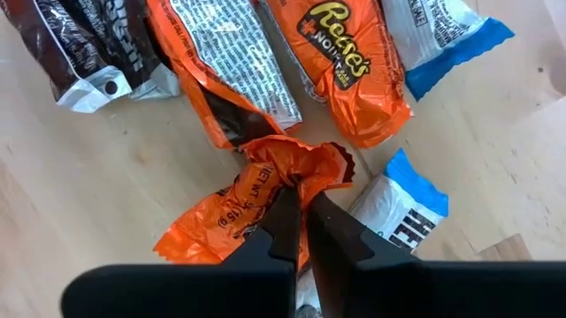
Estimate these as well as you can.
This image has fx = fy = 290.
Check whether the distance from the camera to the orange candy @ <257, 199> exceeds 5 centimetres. yes
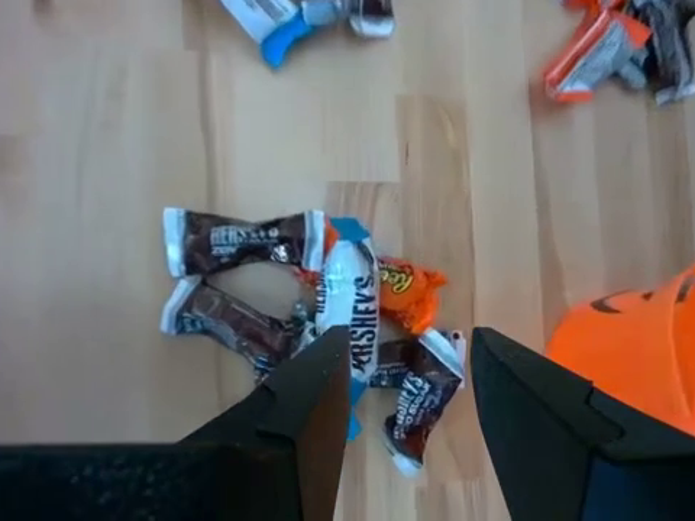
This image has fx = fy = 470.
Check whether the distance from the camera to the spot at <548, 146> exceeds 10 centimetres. yes
